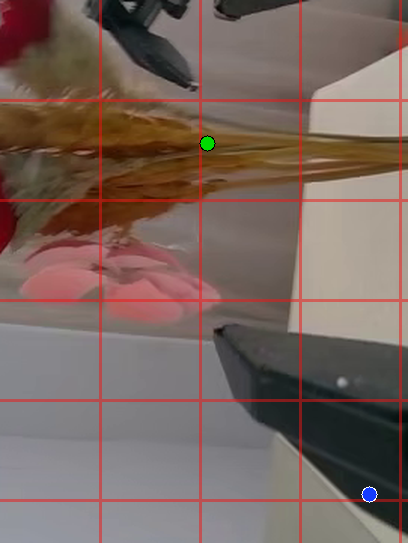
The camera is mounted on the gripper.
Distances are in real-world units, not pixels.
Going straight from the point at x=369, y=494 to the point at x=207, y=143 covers 0.075 metres.
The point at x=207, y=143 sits 0.119 metres from the camera.
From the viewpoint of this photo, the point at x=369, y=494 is 0.066 metres away.
